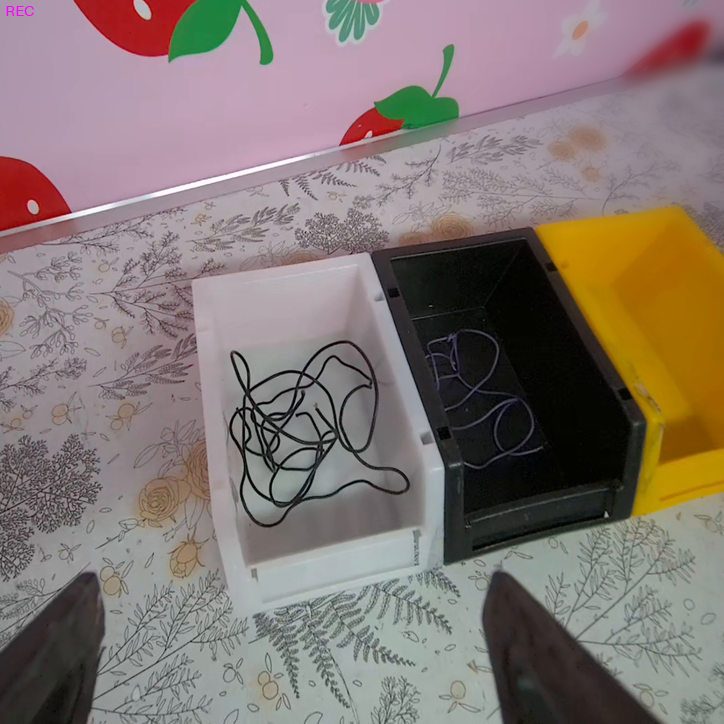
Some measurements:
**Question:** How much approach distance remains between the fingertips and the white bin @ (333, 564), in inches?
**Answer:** 4.1 inches

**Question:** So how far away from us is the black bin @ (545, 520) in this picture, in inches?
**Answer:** 10.4 inches

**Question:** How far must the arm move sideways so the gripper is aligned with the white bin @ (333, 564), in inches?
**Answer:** right by 0.7 inches

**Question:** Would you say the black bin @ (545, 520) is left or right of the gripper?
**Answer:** right

